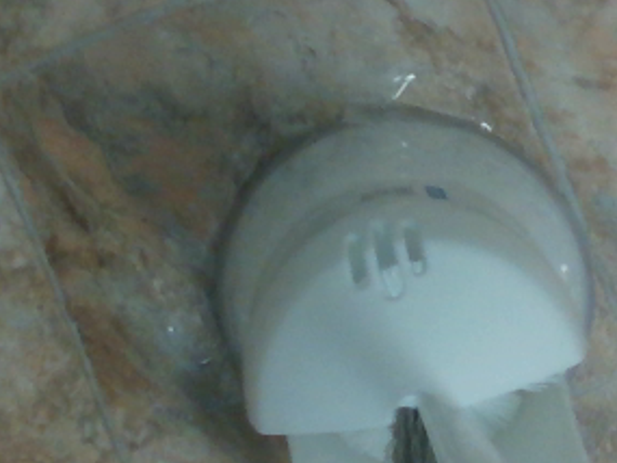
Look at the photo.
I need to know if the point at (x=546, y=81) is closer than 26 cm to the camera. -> nope
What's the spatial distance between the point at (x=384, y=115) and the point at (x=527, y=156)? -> approx 56 mm
